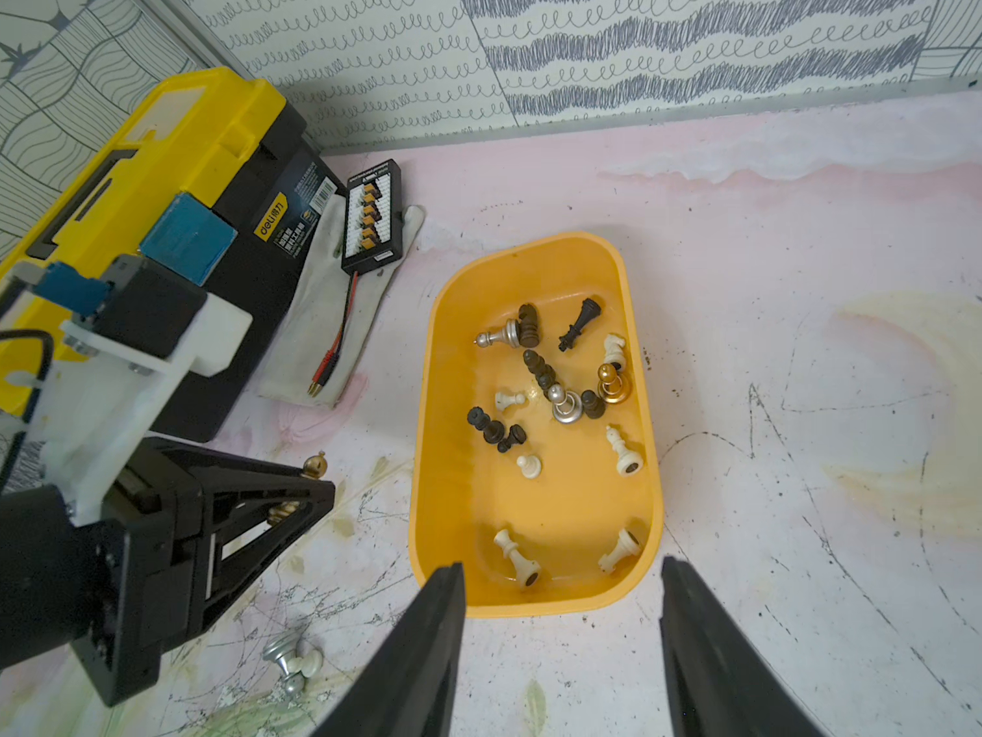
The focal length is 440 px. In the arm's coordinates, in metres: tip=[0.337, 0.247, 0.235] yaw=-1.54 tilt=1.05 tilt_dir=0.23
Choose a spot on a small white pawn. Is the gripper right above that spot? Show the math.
Small white pawn: at (525, 567)
Where the gripper would land: (667, 615)
Gap right in the image ≈ -0.090 m
Gap up in the image ≈ 0.026 m
Image right, in the arm's axes = (cos(yaw), sin(yaw)) = (cos(-1.54), sin(-1.54)) = (0.031, -1.000)
Image up, in the arm's axes = (-sin(yaw), cos(yaw)) = (1.000, 0.031)
Move = gap right × image right + gap up × image up = -0.090 × (0.031, -1.000) + 0.026 × (1.000, 0.031) = (0.023, 0.091) m
Target = tip + move = (0.337, 0.247) + (0.023, 0.091) = (0.360, 0.338) m
Distance to move = √(0.023² + 0.091²) = 0.094 m
Lined up (within 0.02 m)? 0.094 ≥ 0.02, so no
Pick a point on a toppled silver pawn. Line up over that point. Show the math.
Toppled silver pawn: at (299, 667)
Where the gripper would land: (667, 615)
Gap right in the image ≈ -0.275 m
Gap up in the image ≈ -0.033 m
Image right, in the arm's axes = (cos(yaw), sin(yaw)) = (cos(-1.54), sin(-1.54)) = (0.031, -1.000)
Image up, in the arm's axes = (-sin(yaw), cos(yaw)) = (1.000, 0.031)
Move = gap right × image right + gap up × image up = -0.275 × (0.031, -1.000) + (-0.033) × (1.000, 0.031) = (-0.042, 0.274) m
Target = tip + move = (0.337, 0.247) + (-0.042, 0.274) = (0.295, 0.521) m
Distance to move = √((-0.042)² + 0.274²) = 0.277 m
Lined up to begin with (within 0.02 m)? 0.277 ≥ 0.02, so no
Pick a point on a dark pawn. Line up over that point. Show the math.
Dark pawn: at (590, 307)
Where the gripper would land: (667, 615)
Gap right in the image ≈ -0.036 m
Gap up in the image ≈ 0.208 m
Image right, in the arm's axes = (cos(yaw), sin(yaw)) = (cos(-1.54), sin(-1.54)) = (0.031, -1.000)
Image up, in the arm's axes = (-sin(yaw), cos(yaw)) = (1.000, 0.031)
Move = gap right × image right + gap up × image up = -0.036 × (0.031, -1.000) + 0.208 × (1.000, 0.031) = (0.207, 0.042) m
Target = tip + move = (0.337, 0.247) + (0.207, 0.042) = (0.544, 0.289) m
Distance to move = √(0.207² + 0.042²) = 0.211 m
Lined up to begin with (within 0.02 m)? 0.211 ≥ 0.02, so no
